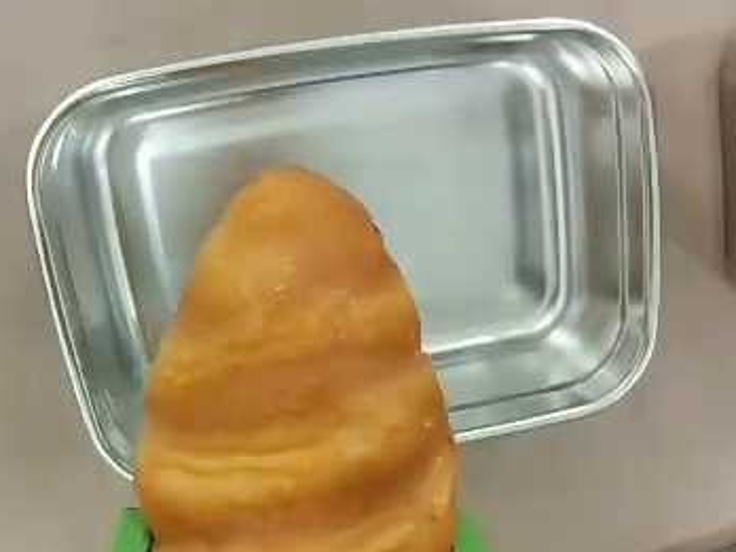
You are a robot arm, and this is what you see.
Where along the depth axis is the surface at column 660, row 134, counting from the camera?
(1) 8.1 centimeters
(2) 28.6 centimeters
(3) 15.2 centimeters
2
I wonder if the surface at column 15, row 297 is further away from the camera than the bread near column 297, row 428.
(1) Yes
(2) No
1
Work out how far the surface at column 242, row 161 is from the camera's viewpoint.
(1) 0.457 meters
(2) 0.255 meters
2
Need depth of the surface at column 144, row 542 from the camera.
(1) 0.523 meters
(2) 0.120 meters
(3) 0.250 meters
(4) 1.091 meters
2
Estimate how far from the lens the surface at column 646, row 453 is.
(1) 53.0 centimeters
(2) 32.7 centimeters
2
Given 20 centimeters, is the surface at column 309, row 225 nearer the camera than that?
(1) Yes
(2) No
1
